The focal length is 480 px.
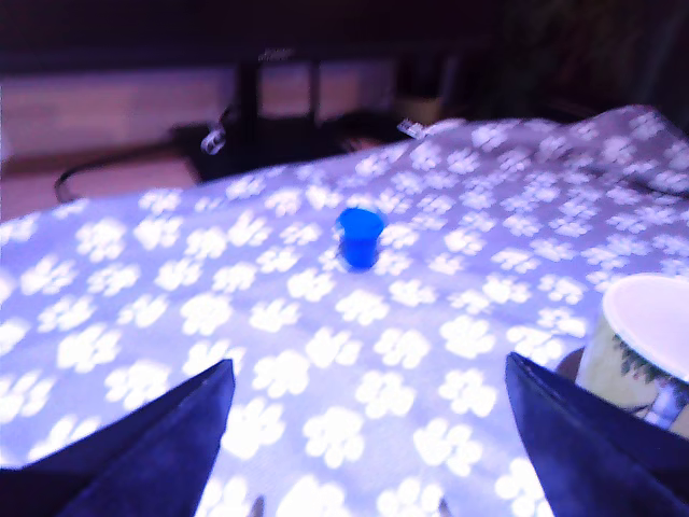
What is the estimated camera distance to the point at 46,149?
0.538m

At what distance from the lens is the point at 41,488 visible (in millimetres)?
63

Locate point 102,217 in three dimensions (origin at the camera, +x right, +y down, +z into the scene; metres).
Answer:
(-0.193, -0.036, 0.385)

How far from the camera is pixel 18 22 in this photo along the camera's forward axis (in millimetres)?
374

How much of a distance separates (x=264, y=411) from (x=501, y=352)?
152 millimetres

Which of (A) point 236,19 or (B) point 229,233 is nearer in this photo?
(B) point 229,233

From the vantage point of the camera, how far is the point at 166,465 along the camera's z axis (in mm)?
93

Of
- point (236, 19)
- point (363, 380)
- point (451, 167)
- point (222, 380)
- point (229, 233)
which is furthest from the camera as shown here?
point (451, 167)

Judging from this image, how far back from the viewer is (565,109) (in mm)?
655

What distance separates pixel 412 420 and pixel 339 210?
0.758 ft

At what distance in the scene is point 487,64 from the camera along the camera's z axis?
66.8 centimetres

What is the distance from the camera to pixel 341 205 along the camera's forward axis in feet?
1.476

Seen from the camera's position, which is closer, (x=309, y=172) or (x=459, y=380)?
(x=459, y=380)

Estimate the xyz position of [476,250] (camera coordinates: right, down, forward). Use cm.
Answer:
(10.8, -1.0, 41.1)

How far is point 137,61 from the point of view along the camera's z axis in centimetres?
42.6

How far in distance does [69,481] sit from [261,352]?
23.2 centimetres

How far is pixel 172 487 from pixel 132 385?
199mm

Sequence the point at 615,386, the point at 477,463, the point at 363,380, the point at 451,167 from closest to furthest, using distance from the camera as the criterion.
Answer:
the point at 615,386
the point at 477,463
the point at 363,380
the point at 451,167

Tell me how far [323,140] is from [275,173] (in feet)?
0.468

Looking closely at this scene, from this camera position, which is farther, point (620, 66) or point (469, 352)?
point (620, 66)

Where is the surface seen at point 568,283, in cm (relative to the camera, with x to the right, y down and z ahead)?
(17.2, 1.6, 38.0)

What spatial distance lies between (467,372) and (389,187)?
0.247 meters

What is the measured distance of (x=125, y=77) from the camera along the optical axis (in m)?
0.538
